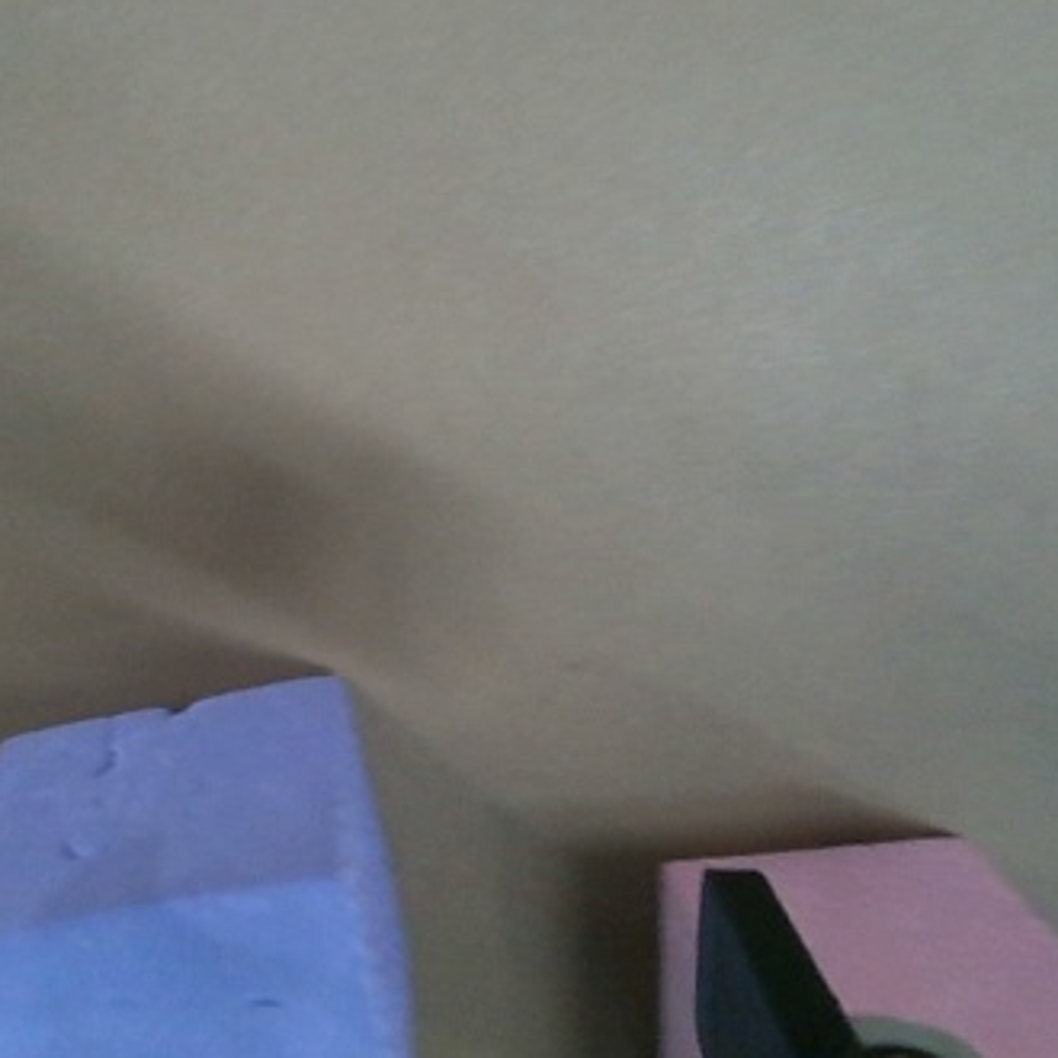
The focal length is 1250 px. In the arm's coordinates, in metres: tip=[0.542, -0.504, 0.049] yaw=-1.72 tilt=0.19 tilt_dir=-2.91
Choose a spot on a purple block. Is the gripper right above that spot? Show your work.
Purple block: at (187, 1040)
Where the gripper would land: (335, 929)
Gap right in the picture: about -0.020 m
Gap up in the picture: about -0.013 m
Picture right, in the arm's axes = (cos(yaw), sin(yaw)) = (cos(-1.72), sin(-1.72)) = (-0.149, -0.989)
Picture up, in the arm's axes = (-sin(yaw), cos(yaw)) = (0.989, -0.149)
Move = gap right * picture right + gap up * picture up = -0.020 * (-0.149, -0.989) + (-0.013) * (0.989, -0.149) = (-0.010, 0.022) m
New position = tip + move = (0.542, -0.504) + (-0.010, 0.022) = (0.532, -0.482) m
Distance to move = sqrt((-0.010)^2 + 0.022^2) = 0.024 m
Lined up (within 0.02 m)? 0.024 >= 0.02, so no
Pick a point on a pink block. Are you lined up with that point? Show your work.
Pink block: at (921, 934)
Where the gripper would land: (335, 929)
Gap right in the picture: about 0.098 m
Gap up in the picture: about -0.031 m
Picture right, in the arm's axes = (cos(yaw), sin(yaw)) = (cos(-1.72), sin(-1.72)) = (-0.149, -0.989)
Picture up, in the arm's axes = (-sin(yaw), cos(yaw)) = (0.989, -0.149)
Move = gap right * picture right + gap up * picture up = 0.098 * (-0.149, -0.989) + (-0.031) * (0.989, -0.149) = (-0.045, -0.092) m
New position = tip + move = (0.542, -0.504) + (-0.045, -0.092) = (0.497, -0.596) m
Distance to move = sqrt((-0.045)^2 + (-0.092)^2) = 0.102 m
Lined up (within 0.02 m)? 0.102 >= 0.02, so no
